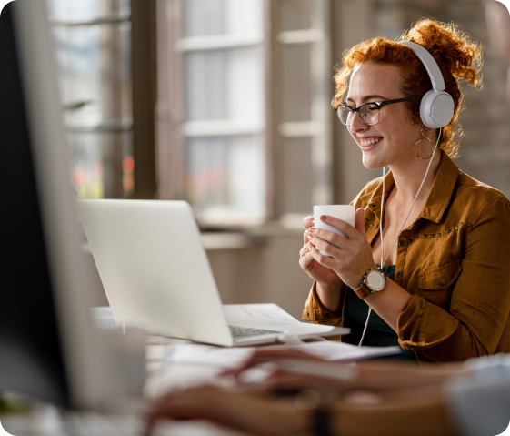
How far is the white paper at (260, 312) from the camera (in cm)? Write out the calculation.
Endpoints: (226, 314), (294, 318)
Real size ≈ 13.7 cm
Apparent size = √((294 - 226)² + (318 - 314)²) = 68 px
Focal length ≈ 1320 px
Distance from the camera = focal length × real size / apparent size = 1320 × 13.7 / 68 = 265.9 cm
